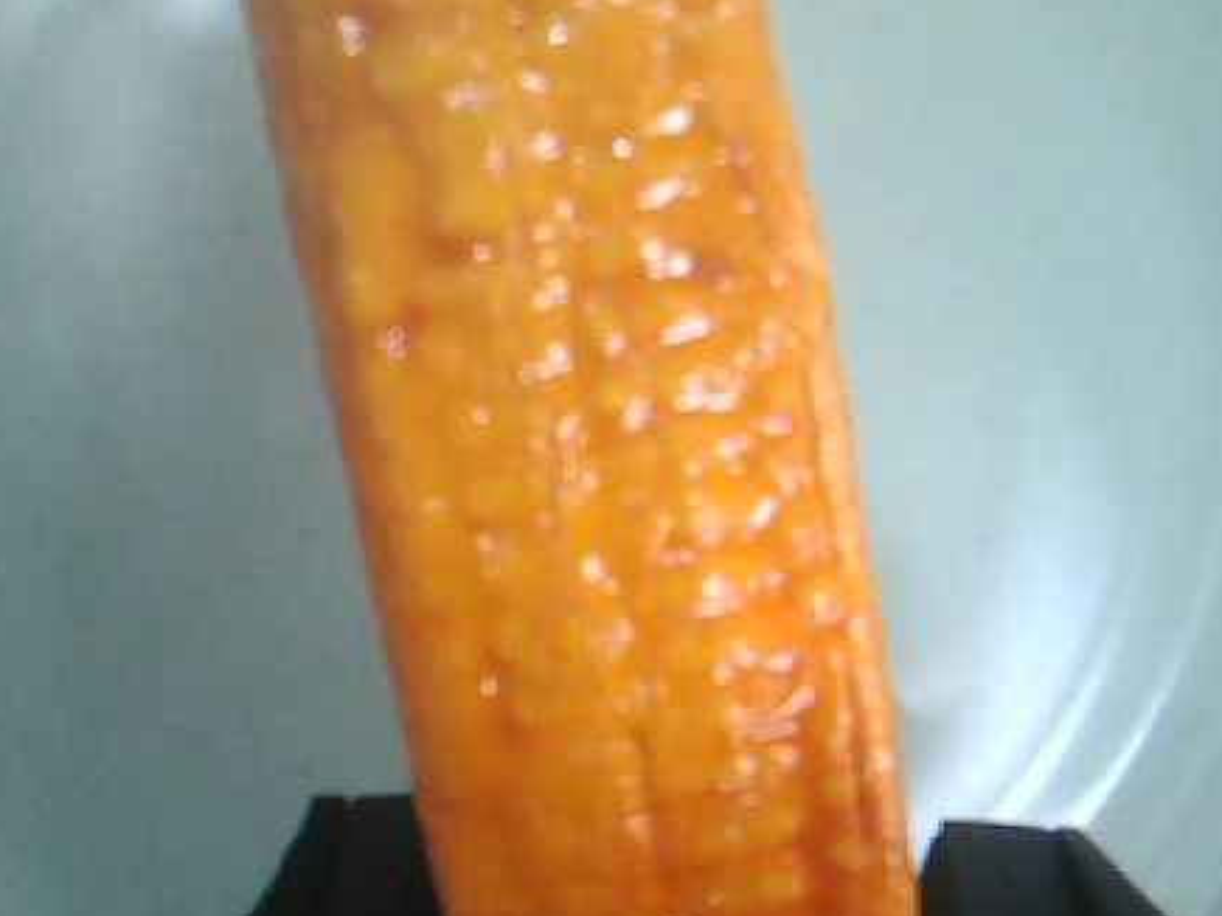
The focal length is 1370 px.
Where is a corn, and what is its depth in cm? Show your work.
Position in the image: (554, 234)
Endpoints: (395, 676), (868, 578)
Apparent span = sqrt((868 - 395)^2 + (676 - 578)^2) = 483 px
Real span ≈ 3.2 cm
Distance = focal length * real span / apparent span = 1370 * 3.2 / 483 = 9.1 cm
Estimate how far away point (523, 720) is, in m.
0.087
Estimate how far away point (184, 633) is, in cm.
13.5
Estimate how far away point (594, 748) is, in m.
0.087
